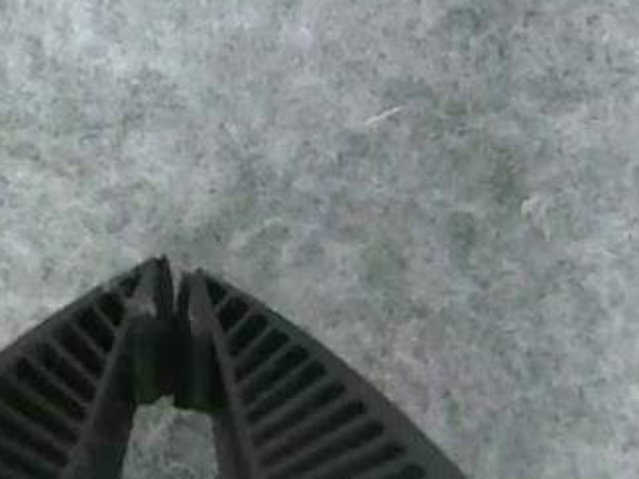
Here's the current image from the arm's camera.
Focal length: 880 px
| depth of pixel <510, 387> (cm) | 16.3 |
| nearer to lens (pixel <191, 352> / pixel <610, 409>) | pixel <191, 352> |
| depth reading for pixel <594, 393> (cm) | 16.7 |
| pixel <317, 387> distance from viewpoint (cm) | 10.6 |
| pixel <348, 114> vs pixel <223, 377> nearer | pixel <223, 377> |
